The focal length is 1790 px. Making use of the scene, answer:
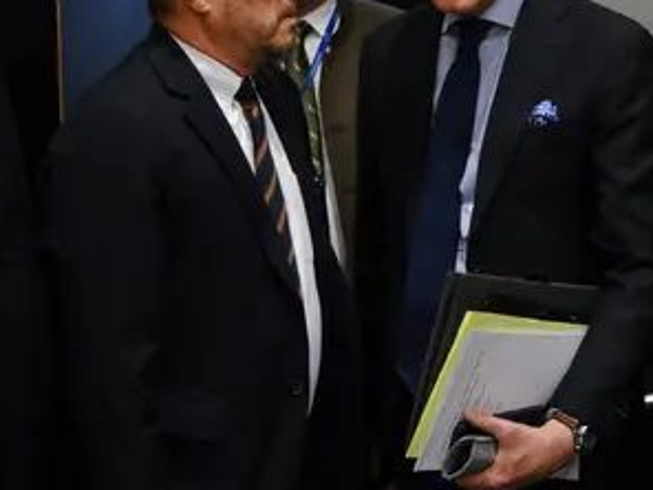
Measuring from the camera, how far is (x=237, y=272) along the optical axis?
7.99 ft

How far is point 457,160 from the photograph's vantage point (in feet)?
8.52

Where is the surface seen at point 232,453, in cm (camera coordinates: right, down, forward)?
(-13, 28, 245)

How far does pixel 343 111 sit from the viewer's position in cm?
312

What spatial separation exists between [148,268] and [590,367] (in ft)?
2.07

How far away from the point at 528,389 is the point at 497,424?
0.09 metres

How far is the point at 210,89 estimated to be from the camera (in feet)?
8.25

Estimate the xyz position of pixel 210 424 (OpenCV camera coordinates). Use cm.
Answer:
(-16, 24, 242)

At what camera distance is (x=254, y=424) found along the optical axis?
2.46 metres

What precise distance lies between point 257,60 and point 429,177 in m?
0.30

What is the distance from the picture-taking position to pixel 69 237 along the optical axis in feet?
7.88

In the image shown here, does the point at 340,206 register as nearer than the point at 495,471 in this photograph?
No

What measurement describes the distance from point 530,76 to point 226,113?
44cm

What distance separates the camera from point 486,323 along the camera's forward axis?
93.7 inches

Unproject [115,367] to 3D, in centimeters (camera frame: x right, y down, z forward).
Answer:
(-28, 16, 236)

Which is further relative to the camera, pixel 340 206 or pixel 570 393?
pixel 340 206

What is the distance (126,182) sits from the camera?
7.86ft

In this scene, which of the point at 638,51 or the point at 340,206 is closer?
the point at 638,51

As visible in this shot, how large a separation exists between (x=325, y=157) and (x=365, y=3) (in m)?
0.52

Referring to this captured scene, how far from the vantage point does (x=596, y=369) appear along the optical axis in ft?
8.17

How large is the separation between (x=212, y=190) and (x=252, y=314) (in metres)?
0.18
